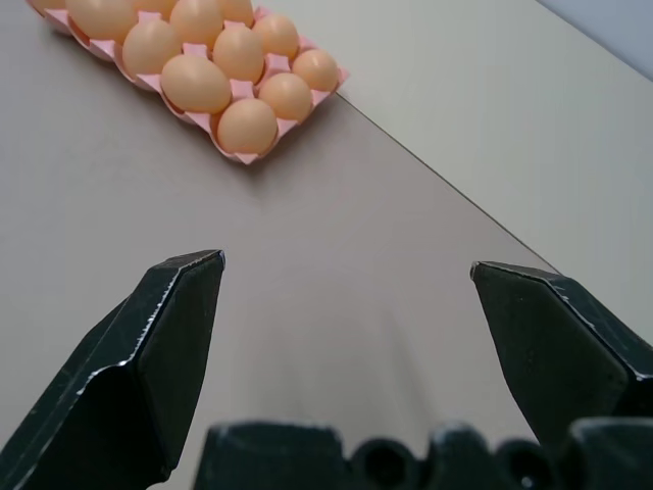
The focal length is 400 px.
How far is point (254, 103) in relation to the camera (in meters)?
0.28

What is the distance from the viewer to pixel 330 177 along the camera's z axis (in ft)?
1.04

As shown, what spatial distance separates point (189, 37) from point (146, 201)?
13.7 cm

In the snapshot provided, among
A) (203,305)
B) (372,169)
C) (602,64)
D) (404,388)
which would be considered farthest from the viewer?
(602,64)

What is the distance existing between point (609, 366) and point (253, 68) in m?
0.31

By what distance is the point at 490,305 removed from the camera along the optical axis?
0.313 ft

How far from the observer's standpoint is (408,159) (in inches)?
13.74

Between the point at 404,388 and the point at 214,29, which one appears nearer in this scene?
the point at 404,388

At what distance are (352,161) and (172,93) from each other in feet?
0.47

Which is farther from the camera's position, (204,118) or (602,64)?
(602,64)

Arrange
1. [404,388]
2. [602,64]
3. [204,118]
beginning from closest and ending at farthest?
[404,388] → [204,118] → [602,64]

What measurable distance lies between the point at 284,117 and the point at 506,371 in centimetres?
25.3

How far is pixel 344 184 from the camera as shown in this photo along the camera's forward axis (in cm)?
31.8

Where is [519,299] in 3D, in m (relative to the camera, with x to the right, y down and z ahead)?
(0.040, 0.011, 0.081)

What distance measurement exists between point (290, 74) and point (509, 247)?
0.22 meters

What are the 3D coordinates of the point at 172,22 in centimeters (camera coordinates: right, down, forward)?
(-11.5, -17.1, 31.2)

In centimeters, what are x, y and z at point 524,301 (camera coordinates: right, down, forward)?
(4.0, 1.2, 8.0)

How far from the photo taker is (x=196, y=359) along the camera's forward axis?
81 millimetres

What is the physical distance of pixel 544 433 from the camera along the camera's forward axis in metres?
0.07

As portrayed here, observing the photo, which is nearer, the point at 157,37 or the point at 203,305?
the point at 203,305

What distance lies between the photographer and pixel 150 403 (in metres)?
0.06

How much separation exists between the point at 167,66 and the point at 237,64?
0.05 m

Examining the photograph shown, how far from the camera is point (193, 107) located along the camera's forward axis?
0.921 ft
